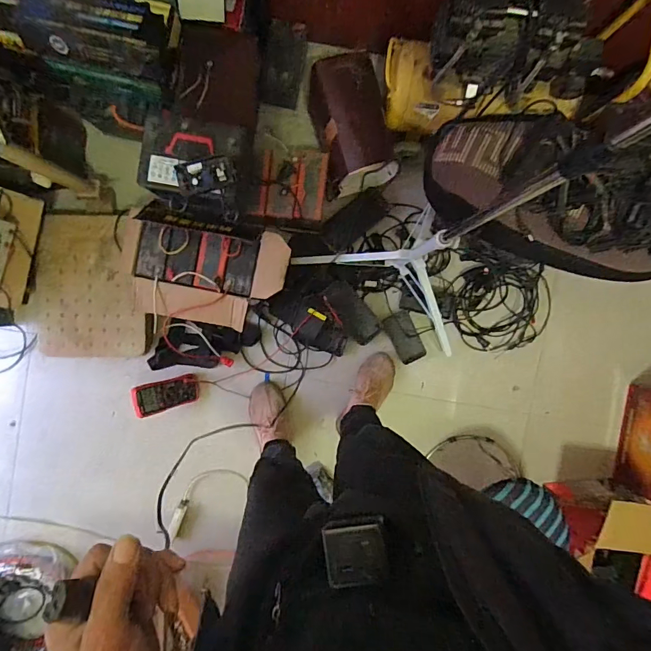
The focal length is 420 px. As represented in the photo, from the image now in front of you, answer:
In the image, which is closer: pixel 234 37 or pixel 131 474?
pixel 234 37

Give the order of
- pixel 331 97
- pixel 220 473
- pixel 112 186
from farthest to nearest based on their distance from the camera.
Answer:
pixel 220 473 > pixel 112 186 > pixel 331 97

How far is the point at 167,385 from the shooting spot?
128.7 cm

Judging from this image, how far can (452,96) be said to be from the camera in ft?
3.417

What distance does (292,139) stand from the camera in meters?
1.255

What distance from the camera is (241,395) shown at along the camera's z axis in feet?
4.370

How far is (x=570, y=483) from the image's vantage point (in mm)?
1354

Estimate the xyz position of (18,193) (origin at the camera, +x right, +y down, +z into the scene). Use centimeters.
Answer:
(-80.6, -34.7, 111.2)

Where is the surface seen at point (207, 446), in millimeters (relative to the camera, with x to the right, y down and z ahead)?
(-379, 390, 1360)

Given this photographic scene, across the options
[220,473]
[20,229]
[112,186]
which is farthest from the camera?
[220,473]

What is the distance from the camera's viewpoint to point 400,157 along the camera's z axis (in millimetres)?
1242

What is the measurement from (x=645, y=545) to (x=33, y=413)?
1.784 metres

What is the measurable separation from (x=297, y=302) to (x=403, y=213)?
42.5 cm

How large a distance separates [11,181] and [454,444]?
1.466 metres

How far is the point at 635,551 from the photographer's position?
3.581ft

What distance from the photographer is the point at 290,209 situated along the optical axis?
44.75 inches

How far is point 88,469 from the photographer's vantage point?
1.357 m

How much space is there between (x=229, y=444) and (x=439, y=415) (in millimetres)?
682

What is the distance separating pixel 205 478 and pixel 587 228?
1276 mm

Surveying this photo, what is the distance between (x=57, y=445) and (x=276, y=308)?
32.14 inches

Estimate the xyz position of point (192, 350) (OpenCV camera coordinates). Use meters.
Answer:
(-0.402, 0.075, 1.279)

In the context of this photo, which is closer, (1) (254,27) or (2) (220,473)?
(1) (254,27)

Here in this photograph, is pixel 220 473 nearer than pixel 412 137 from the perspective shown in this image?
No
